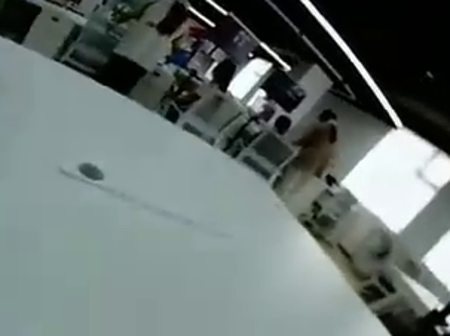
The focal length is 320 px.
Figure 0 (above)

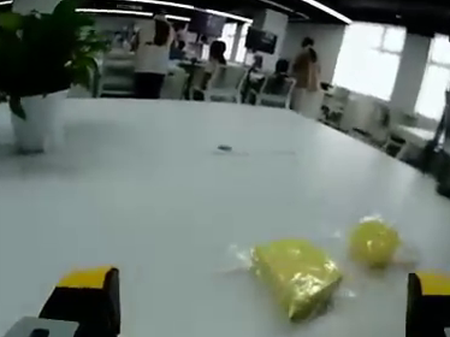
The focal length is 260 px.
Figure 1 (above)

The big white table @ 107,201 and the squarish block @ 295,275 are 0.29 m apart.
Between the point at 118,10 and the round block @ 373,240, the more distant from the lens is the point at 118,10.
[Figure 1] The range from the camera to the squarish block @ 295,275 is 0.24 m.
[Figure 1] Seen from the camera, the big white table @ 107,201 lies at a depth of 0.37 m.
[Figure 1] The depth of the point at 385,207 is 0.48 m.
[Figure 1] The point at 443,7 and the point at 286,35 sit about 4.60 m from each other.
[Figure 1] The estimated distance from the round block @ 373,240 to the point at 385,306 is 0.10 m.
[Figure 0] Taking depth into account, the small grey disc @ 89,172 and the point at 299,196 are 3.86 m apart.
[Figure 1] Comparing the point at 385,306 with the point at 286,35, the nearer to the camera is the point at 385,306.
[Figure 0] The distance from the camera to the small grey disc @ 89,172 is 0.41 m.
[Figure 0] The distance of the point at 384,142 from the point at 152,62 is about 4.46 m.
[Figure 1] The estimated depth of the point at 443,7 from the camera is 2.25 m.
